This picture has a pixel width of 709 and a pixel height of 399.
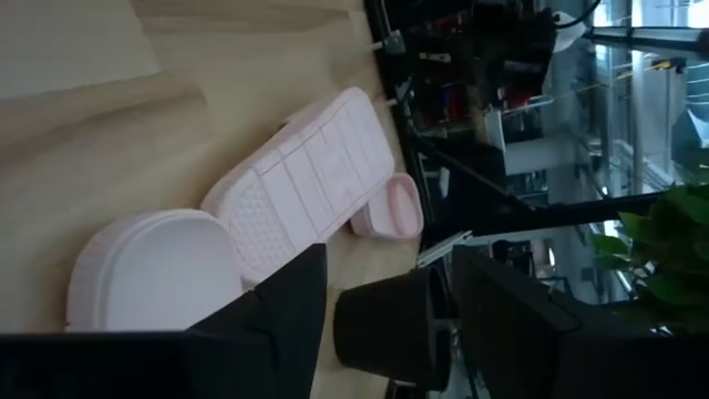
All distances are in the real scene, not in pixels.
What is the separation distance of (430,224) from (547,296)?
76.7 centimetres

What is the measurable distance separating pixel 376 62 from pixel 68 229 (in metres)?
0.594

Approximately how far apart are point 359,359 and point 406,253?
34.3 centimetres

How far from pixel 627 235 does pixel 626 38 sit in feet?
11.472

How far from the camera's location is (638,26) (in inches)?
106.70

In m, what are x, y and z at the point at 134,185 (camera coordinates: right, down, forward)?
(-0.115, -0.009, 0.185)

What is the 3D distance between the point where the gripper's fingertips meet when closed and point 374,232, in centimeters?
32.1

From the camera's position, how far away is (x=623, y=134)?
3187mm

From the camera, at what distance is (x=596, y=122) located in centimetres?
326.3

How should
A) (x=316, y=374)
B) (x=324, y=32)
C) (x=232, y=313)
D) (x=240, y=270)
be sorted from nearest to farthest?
(x=232, y=313), (x=240, y=270), (x=316, y=374), (x=324, y=32)

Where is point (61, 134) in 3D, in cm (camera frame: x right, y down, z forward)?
(-13.0, -3.0, 15.6)

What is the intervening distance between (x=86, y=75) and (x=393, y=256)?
1.604 ft

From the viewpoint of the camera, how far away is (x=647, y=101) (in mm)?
2994

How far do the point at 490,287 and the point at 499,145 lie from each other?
219.5 cm

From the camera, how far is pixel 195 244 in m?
0.179

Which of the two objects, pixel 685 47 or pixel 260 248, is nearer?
pixel 260 248

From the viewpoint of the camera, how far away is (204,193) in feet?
0.752

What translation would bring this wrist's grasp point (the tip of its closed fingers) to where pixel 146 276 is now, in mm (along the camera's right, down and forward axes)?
(-99, 12, 42)

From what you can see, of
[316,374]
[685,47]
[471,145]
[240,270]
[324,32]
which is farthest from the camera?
[685,47]

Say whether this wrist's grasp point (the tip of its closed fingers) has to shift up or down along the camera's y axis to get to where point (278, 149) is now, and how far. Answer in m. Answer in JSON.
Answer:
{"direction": "up", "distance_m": 0.055}

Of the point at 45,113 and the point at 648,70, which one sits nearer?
the point at 45,113

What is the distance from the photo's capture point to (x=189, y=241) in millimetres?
175

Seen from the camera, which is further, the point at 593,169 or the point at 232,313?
the point at 593,169

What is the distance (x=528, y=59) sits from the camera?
0.498m

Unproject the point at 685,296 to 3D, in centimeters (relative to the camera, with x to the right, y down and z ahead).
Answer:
(21.9, 6.3, 23.6)

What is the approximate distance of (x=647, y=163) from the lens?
310.5cm

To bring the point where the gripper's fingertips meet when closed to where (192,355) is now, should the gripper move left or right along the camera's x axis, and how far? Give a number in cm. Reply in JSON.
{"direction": "left", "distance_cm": 2.7}
